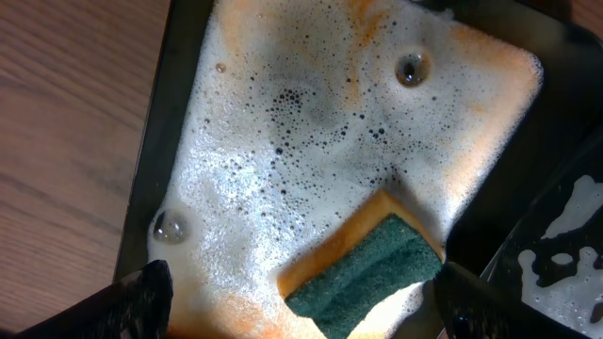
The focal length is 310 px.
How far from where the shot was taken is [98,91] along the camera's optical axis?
0.173m

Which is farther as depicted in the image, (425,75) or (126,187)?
(126,187)

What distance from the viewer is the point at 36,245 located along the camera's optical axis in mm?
208

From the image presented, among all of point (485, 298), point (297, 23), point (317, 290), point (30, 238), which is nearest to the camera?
point (485, 298)

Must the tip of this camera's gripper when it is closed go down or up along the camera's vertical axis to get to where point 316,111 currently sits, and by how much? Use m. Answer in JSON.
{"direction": "up", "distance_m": 0.066}

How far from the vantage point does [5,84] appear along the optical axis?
172 millimetres

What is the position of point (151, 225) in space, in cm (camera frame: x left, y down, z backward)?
(9.4, 3.4, -18.7)

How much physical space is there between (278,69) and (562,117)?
6.28 inches

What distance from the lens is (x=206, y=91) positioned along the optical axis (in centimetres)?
16.6

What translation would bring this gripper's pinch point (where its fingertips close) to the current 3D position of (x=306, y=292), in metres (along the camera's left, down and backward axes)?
(-0.002, 0.038, -0.084)

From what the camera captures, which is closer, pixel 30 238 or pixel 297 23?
pixel 297 23

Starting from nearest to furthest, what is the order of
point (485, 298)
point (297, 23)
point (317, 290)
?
point (485, 298) < point (297, 23) < point (317, 290)

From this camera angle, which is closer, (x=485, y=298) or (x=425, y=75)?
(x=485, y=298)

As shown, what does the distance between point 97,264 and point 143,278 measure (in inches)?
6.81

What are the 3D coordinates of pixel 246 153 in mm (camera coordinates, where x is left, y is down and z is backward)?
(34, -10, -179)

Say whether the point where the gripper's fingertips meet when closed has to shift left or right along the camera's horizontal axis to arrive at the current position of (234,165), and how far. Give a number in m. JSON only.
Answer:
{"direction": "left", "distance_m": 0.040}

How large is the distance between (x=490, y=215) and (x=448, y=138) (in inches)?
2.29

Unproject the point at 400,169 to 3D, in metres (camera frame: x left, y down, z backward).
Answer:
(-0.058, 0.000, -0.182)

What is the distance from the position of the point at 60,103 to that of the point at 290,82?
0.135 meters

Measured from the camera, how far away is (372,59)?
0.161 m

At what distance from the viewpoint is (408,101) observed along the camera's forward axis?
0.168 m

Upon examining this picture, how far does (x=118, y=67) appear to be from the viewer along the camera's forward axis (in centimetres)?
16.9

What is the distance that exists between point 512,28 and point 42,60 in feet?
0.817

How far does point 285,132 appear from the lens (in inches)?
6.88

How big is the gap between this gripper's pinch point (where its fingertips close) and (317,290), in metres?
0.092

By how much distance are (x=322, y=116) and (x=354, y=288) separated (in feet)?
0.335

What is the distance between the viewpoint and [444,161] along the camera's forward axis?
0.180 metres
